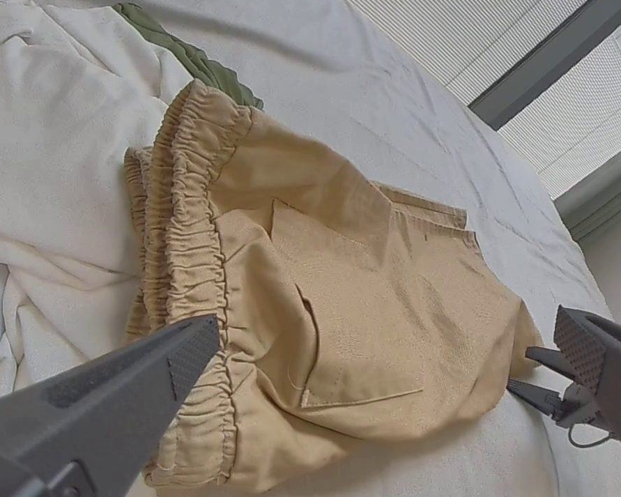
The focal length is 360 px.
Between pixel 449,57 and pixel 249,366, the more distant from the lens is pixel 449,57.
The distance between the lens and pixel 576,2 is 913 mm.
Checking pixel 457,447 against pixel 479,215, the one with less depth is pixel 457,447.
